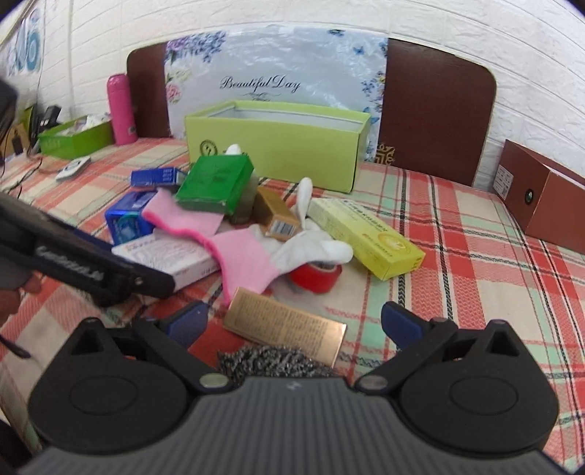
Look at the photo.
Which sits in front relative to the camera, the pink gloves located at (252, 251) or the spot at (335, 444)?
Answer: Of the pink gloves located at (252, 251) and the spot at (335, 444), nearest the camera position is the spot at (335, 444).
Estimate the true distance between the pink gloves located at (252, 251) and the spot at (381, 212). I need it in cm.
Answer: The spot at (381, 212) lies at a distance from the pink gloves located at (252, 251) of about 18.6 centimetres.
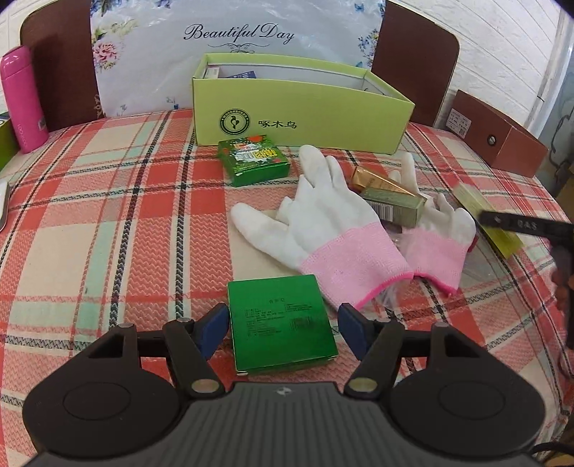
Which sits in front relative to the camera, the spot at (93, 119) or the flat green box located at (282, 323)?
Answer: Of the spot at (93, 119) and the flat green box located at (282, 323), nearest the camera position is the flat green box located at (282, 323).
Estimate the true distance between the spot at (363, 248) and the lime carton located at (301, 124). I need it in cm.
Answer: The lime carton located at (301, 124) lies at a distance from the spot at (363, 248) of about 18.2 centimetres.
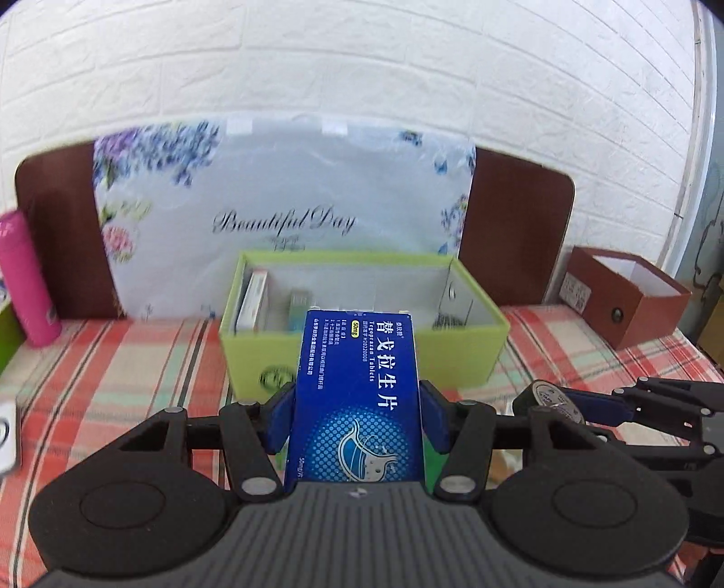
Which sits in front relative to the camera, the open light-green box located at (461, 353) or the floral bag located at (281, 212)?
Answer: Of the open light-green box located at (461, 353) and the floral bag located at (281, 212), nearest the camera position is the open light-green box.
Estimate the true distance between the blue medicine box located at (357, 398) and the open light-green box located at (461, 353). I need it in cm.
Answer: The open light-green box located at (461, 353) lies at a distance from the blue medicine box located at (357, 398) of about 21.3 centimetres.
